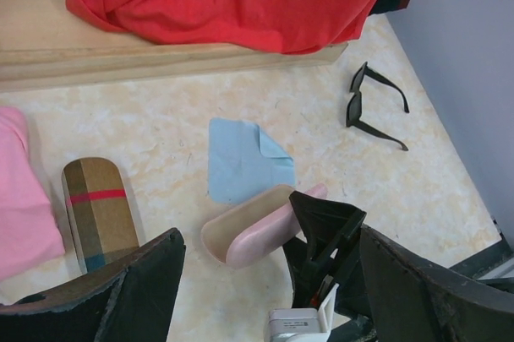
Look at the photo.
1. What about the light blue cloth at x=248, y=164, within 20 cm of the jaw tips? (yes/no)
No
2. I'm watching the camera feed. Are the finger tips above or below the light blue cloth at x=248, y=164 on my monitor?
The finger tips appear below the light blue cloth at x=248, y=164 in the image.
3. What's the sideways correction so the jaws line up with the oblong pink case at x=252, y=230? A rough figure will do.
2 cm to the left to line up with the oblong pink case at x=252, y=230.
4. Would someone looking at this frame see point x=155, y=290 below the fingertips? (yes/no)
Yes.
